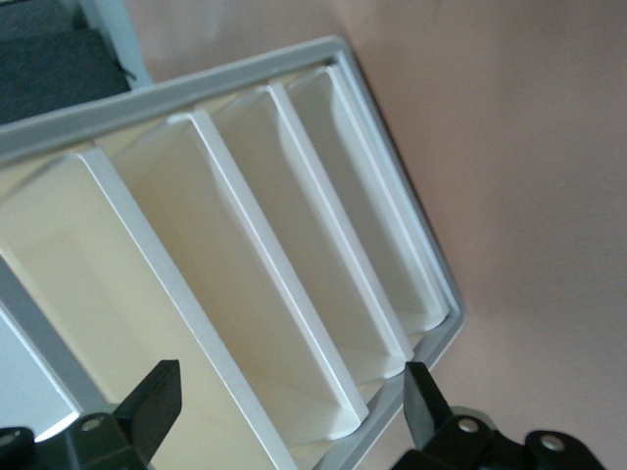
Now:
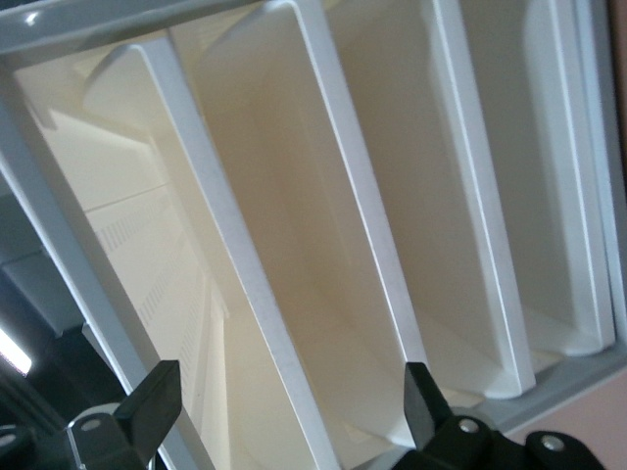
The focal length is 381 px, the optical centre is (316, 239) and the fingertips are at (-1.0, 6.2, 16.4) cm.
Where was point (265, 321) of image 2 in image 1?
[212, 353]
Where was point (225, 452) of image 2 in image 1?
out of view
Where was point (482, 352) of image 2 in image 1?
[374, 351]
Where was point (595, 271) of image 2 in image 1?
[423, 267]
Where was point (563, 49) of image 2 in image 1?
[359, 126]
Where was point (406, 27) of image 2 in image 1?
[259, 122]
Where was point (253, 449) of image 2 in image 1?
out of view
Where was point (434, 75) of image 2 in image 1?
[285, 151]
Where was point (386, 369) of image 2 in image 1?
[309, 394]
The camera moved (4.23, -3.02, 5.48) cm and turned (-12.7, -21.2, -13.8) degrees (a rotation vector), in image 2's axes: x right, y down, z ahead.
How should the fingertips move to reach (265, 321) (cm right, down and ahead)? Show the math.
In image 1: (212, 353)
Lens distortion: small
With the camera's turn undone = (212, 353) rotated by (12.7, 21.2, 13.8) degrees = (343, 253)
Shift in x = 343 − 265 = 78 px
Pixels from centre = 343 − 316 = 27 px
Depth = (focal length × move right − pixels from centre × move ahead) ÷ shift = (381 × 4.23 − 27 × 5.48) ÷ 78 = (1611.63 − 147.96) ÷ 78 = 1463.67 ÷ 78 = 18.8 cm
Right of the camera = (x − centre x) × depth ÷ focal length = (265 − 316) × 18.8 ÷ 381 = -2.5 cm
Down from the camera = (y − centre y) × depth ÷ focal length = (321 − 239) × 18.8 ÷ 381 = 4.0 cm
From the fingertips = (right, down, depth) − fingertips = (-2.5, 4.0, 18.8) − (-1.0, 6.2, 16.4) = (-1.5, -2.2, 2.4) cm
Between the fingers? no
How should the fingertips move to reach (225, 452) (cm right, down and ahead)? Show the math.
In image 1: out of view, so can't triangulate
Estimated depth ≈ 26.2 cm
Right of the camera ≈ -6.3 cm
Down from the camera ≈ 14.9 cm
From the fingertips = (right, down, depth) − fingertips = (-6.3, 14.9, 26.2) − (-1.0, 6.2, 16.4) = (-5.3, 8.7, 9.8) cm
Between the fingers? no
